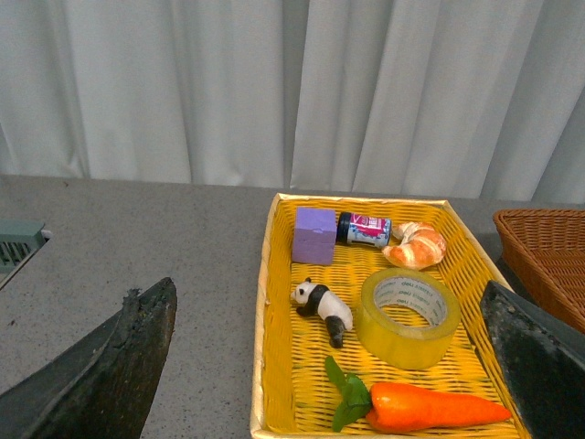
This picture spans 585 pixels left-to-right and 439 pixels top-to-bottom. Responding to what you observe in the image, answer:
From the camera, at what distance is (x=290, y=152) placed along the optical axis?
705mm

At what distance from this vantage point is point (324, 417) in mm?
342

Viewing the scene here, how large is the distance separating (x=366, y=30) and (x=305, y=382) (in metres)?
0.53

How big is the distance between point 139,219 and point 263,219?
211 mm

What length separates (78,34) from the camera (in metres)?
0.58

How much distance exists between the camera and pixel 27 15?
57.8 cm

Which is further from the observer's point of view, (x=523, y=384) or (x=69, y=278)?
(x=69, y=278)

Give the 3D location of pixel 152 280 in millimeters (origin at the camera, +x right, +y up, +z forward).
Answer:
(-192, -76, 498)

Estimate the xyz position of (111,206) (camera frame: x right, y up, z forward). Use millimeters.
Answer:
(-324, 33, 648)

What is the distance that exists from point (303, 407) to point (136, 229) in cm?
39.9

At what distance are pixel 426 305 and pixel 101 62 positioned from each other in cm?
63.2

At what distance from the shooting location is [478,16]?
570mm

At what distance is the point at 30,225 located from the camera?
1.916 ft

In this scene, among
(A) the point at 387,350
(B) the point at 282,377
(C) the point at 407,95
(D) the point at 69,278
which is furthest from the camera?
(C) the point at 407,95

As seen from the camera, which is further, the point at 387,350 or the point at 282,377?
the point at 387,350

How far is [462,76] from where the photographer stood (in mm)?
618

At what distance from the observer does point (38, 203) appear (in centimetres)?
64.7

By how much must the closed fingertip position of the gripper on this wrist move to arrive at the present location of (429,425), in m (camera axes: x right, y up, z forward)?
(0.112, -0.161, 0.221)

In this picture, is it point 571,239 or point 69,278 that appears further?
point 571,239

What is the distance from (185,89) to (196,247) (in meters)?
0.29

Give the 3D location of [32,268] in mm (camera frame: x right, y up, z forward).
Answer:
(-365, -61, 507)

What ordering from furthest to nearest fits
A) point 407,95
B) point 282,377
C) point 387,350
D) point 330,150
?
1. point 330,150
2. point 407,95
3. point 387,350
4. point 282,377

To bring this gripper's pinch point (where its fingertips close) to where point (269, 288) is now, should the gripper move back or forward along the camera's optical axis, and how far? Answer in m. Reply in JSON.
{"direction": "forward", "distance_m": 0.308}

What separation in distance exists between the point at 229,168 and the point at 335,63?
0.28 meters

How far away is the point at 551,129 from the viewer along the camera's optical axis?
2.213 feet

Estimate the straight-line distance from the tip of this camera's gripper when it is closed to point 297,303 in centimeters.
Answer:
37.1

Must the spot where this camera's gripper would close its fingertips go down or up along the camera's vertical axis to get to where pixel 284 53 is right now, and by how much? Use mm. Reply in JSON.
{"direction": "up", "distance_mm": 306}
